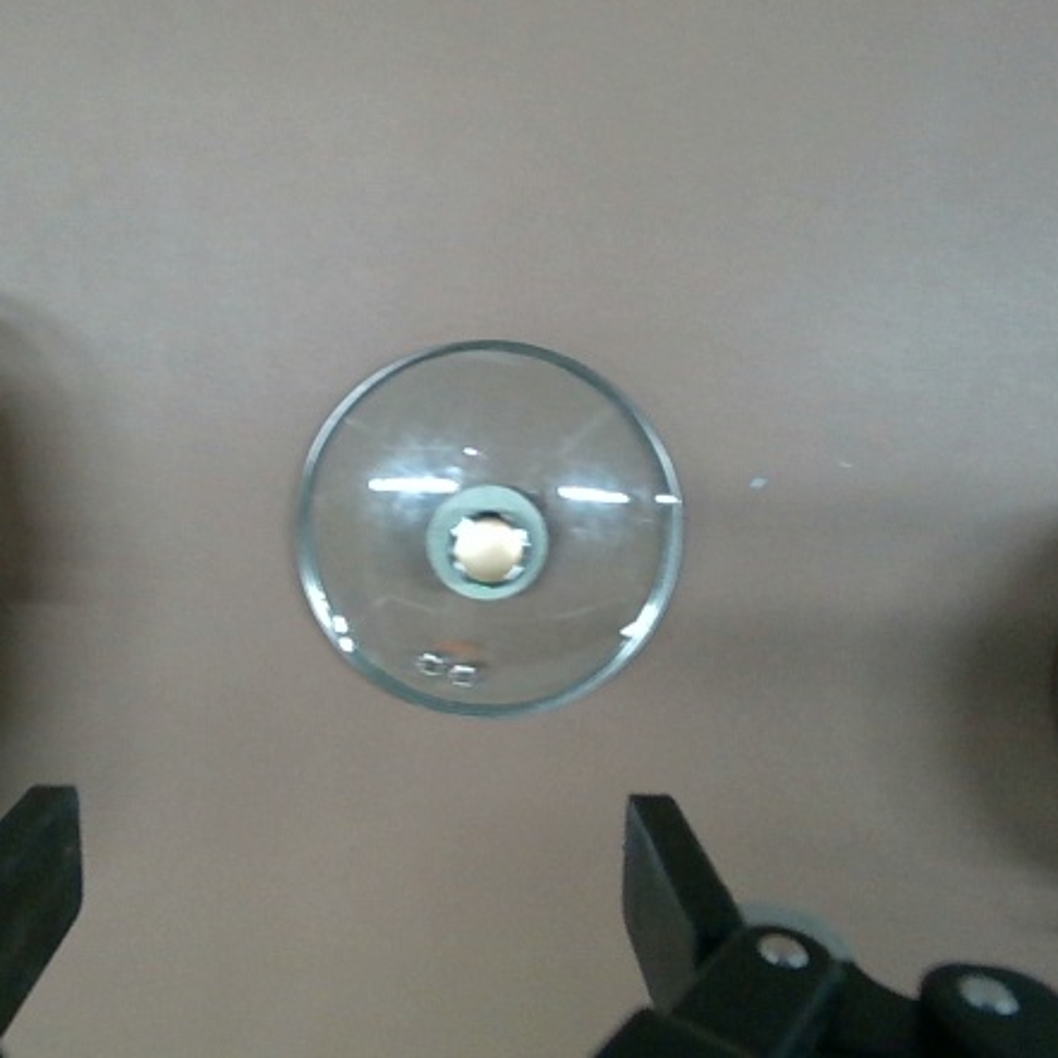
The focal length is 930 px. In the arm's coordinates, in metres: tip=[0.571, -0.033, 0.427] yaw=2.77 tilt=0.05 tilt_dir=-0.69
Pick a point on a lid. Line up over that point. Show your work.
Lid: pixel (491, 501)
Where the gripper would land: (428, 550)
Offset right in the image: about 0.038 m
Offset up in the image: about 0.029 m
Image right, in the arm's axes = (cos(yaw), sin(yaw)) = (cos(2.77), sin(2.77)) = (-0.932, 0.363)
Image up, in the arm's axes = (-sin(yaw), cos(yaw)) = (-0.363, -0.932)
Move = offset right * image right + offset up * image up = 0.038 * (-0.932, 0.363) + 0.029 * (-0.363, -0.932) = (-0.046, -0.013) m
Goal = tip + move = (0.571, -0.033) + (-0.046, -0.013) = (0.525, -0.046) m
Distance to move = sqrt((-0.046)^2 + (-0.013)^2) = 0.048 m
Lined up to begin with (within 0.02 m)? 0.048 >= 0.02, so no
